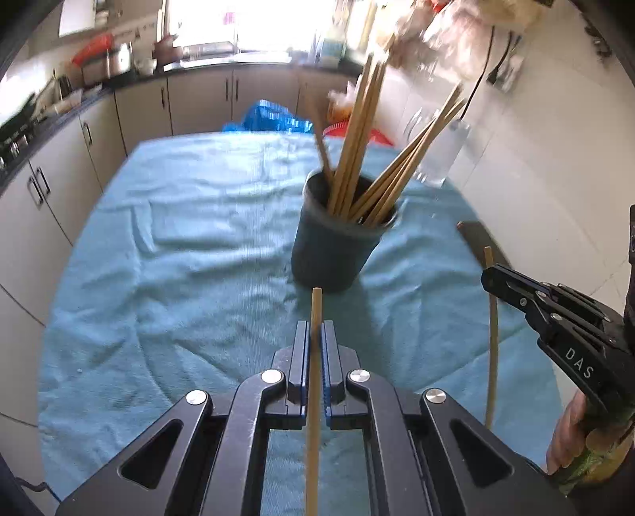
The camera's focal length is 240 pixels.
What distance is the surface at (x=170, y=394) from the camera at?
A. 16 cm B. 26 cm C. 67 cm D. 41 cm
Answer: A
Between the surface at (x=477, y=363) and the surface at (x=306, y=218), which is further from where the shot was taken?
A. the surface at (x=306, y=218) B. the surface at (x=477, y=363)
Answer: B
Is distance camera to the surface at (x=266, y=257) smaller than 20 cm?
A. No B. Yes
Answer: A
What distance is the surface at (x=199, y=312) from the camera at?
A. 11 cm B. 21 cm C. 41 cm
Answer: B
